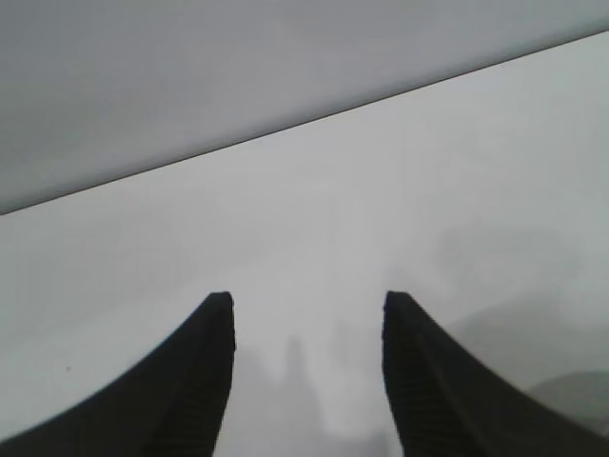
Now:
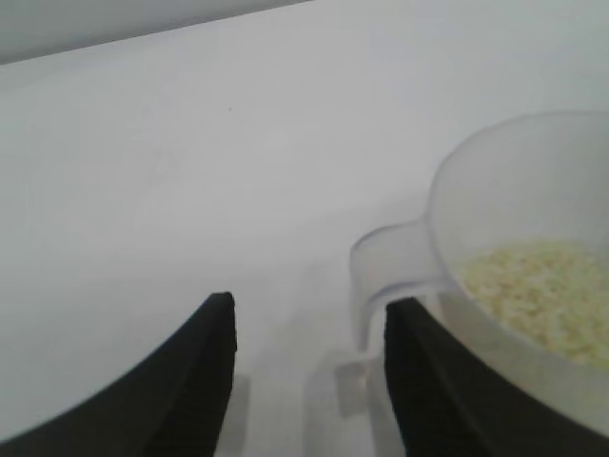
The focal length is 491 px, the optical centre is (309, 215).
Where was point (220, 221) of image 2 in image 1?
out of view
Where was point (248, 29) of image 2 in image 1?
[72, 232]
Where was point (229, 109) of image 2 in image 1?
[64, 381]
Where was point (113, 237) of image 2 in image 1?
out of view
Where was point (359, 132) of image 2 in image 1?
hidden
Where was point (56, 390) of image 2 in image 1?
out of view
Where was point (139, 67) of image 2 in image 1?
out of view
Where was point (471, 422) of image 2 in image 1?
on the gripper
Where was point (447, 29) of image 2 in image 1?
[273, 244]
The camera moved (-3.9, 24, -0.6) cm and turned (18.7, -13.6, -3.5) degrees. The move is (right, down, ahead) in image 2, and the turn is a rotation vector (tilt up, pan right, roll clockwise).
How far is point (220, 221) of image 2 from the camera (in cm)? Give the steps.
Match in image 1: out of view, so can't triangulate
Depth ~ 21.5 cm
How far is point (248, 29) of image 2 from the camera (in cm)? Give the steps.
Match in image 1: (72, 232)
Lens distortion: small
Corrected for the turn = (72, 232) rotated by (-18.7, 13.6, 3.5) degrees = (189, 381)
Shift in y = 381 - 29 = 352 px
Pixels from centre = 381 - 215 = 166 px
Depth = (focal length * move down - pixels from centre * move ahead) / shift = (491 * 24 - 166 * (-0.6)) / 352 = (11784 - (-99.6)) / 352 = 11883.6 / 352 = 33.8 cm
